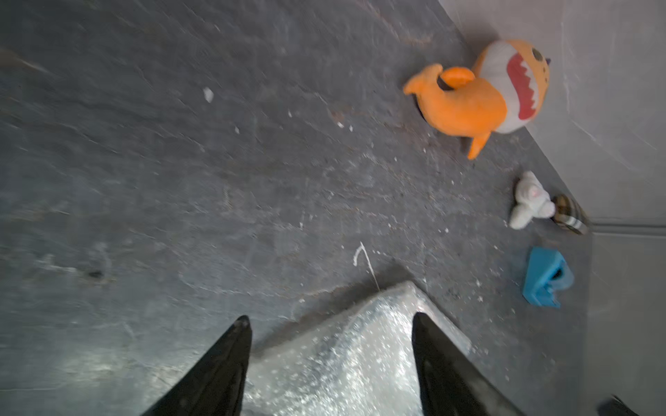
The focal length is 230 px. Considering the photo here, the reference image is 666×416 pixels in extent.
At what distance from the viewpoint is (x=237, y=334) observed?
0.292 feet

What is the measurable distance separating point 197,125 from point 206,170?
0.035 m

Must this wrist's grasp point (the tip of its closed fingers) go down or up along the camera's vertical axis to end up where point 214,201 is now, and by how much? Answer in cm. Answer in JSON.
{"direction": "up", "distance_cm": 5.1}

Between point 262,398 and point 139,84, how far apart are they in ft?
0.850

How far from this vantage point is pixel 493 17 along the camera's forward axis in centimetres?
36.2

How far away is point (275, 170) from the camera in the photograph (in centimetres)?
22.1

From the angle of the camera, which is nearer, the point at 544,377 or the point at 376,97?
the point at 376,97

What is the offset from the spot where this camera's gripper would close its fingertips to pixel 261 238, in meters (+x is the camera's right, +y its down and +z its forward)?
(-0.064, -0.019, 0.116)

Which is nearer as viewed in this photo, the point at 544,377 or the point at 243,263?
the point at 243,263

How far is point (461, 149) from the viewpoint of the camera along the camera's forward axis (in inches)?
14.47

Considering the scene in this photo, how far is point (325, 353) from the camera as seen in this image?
0.771 ft

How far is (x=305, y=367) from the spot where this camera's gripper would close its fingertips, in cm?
16.6

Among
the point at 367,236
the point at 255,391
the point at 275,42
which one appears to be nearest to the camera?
the point at 255,391

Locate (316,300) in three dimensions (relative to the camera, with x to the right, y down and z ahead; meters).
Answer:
(-0.016, 0.093, 0.234)

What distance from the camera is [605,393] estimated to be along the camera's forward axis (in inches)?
21.94

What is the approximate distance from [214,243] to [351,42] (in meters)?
0.251

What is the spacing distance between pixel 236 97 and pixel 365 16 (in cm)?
19.3

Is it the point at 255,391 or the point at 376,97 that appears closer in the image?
the point at 255,391

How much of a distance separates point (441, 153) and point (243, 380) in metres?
0.346

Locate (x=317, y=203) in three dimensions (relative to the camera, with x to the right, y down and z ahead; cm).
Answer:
(-1.5, 0.2, 24.0)

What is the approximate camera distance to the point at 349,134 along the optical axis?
26.3cm

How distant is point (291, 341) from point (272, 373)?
0.092 ft

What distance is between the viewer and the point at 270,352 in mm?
210

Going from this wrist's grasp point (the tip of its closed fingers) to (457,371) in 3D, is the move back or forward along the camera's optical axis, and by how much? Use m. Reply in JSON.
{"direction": "back", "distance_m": 0.026}

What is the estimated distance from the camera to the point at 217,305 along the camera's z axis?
19.1 cm

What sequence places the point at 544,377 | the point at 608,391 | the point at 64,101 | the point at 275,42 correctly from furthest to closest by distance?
the point at 608,391, the point at 544,377, the point at 275,42, the point at 64,101

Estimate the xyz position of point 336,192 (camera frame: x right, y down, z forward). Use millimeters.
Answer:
(5, -9, 252)
